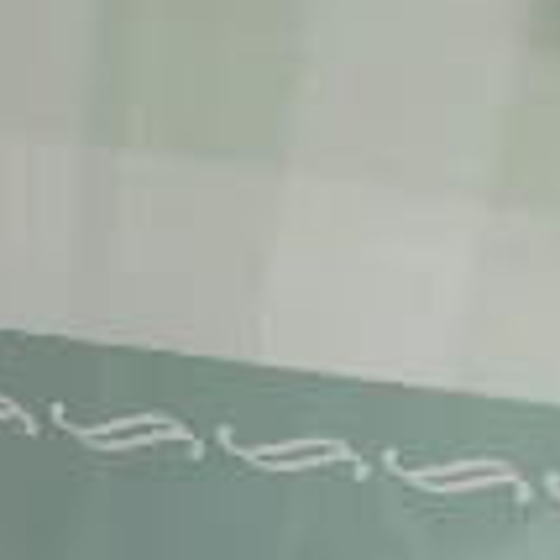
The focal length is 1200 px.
distance camera the surface at (x=75, y=416)
I need it in m.
=> Somewhere near 0.264 m.
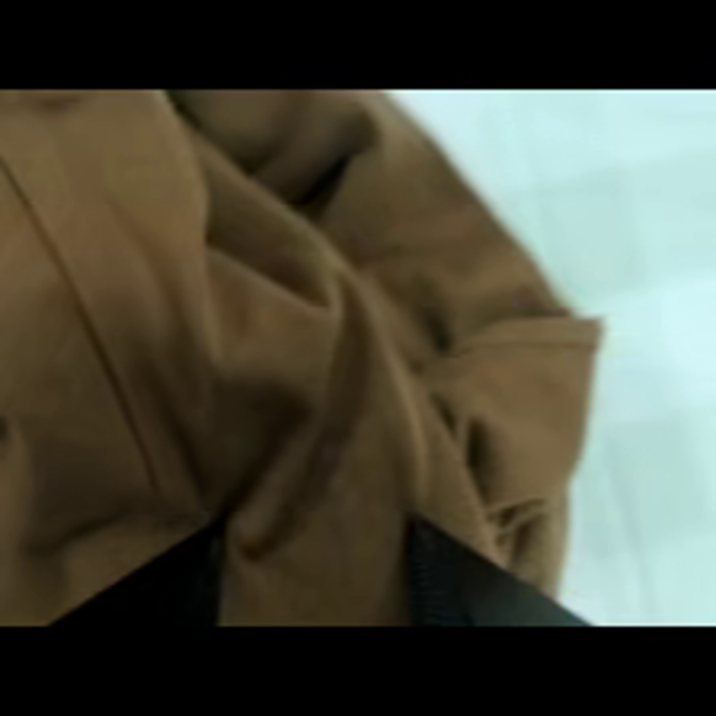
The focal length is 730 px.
distance camera the surface at (x=500, y=180)
I need it in m.
=> Somewhere near 0.243 m.
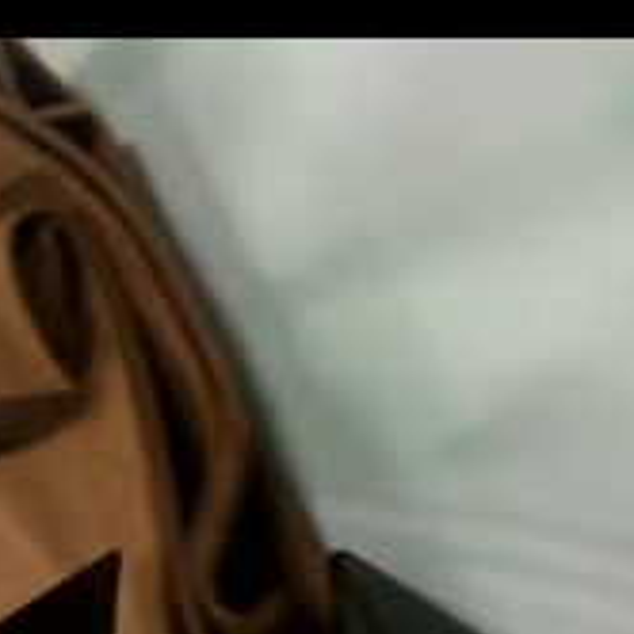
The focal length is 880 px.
distance camera the surface at (x=353, y=452)
I need it in m.
=> Somewhere near 0.173 m.
